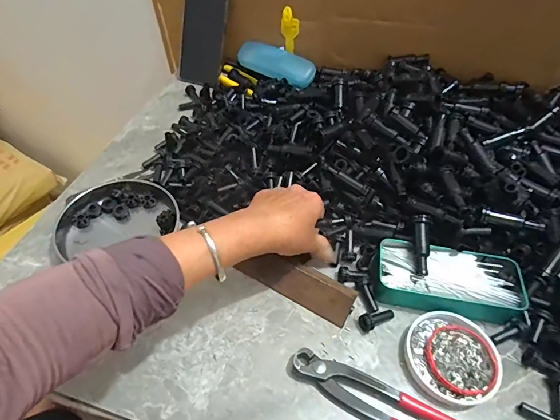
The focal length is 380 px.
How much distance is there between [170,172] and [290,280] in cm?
24.1

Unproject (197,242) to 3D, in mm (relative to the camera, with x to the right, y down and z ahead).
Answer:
(-68, 27, 310)

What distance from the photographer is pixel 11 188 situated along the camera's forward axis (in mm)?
1083

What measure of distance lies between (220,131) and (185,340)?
319 millimetres

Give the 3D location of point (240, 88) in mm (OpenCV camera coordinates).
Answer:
(-71, -215, 670)

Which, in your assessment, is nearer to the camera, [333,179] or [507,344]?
[507,344]

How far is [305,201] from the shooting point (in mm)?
396

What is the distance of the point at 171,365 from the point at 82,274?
164 millimetres

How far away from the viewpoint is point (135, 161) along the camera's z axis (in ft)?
1.877

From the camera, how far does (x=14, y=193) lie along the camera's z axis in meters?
1.093

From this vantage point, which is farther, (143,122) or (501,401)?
(143,122)

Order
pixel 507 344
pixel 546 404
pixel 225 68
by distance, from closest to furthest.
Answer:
pixel 546 404 < pixel 507 344 < pixel 225 68

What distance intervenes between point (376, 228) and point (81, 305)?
338 mm

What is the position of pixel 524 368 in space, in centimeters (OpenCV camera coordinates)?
(25.2, 16.3, 39.7)

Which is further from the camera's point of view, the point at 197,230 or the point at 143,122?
the point at 143,122

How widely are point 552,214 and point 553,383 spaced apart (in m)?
0.199

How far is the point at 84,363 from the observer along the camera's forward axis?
25.9cm

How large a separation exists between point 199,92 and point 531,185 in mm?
540

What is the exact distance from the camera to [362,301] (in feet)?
1.409

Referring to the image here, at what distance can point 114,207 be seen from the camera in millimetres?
493

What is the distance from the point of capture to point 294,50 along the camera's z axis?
0.699 m

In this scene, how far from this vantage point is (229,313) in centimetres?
41.3

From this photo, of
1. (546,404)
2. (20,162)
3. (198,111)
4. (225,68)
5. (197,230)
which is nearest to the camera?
(197,230)
